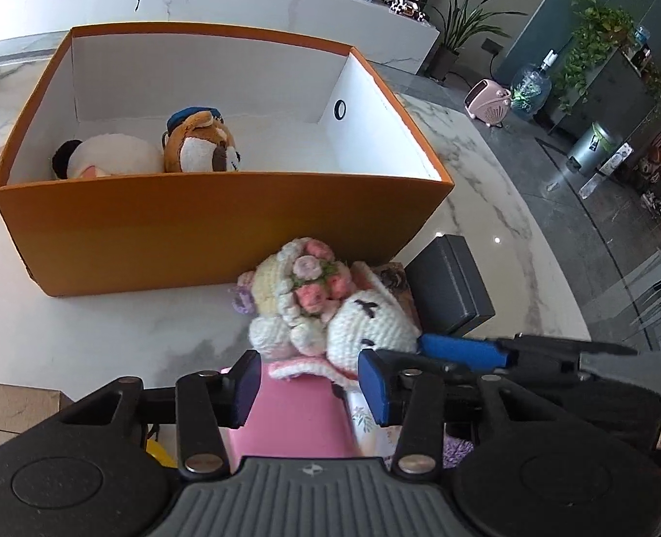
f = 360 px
less depth (pixel (329, 262) vs pixel (160, 138)): Pixel (329, 262)
viewer distance to pixel (67, 27): 40 inches
measured depth of pixel (271, 142): 15 inches
distance from camera to pixel (281, 202): 8 inches
farther object (pixel (249, 148) | pixel (606, 222)): Pixel (606, 222)
